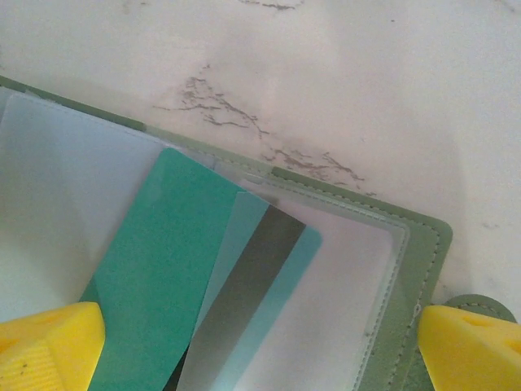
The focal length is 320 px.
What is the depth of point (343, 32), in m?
0.104
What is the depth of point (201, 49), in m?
0.108
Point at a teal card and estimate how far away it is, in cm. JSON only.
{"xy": [163, 269], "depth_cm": 9.4}
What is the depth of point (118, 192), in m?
0.098
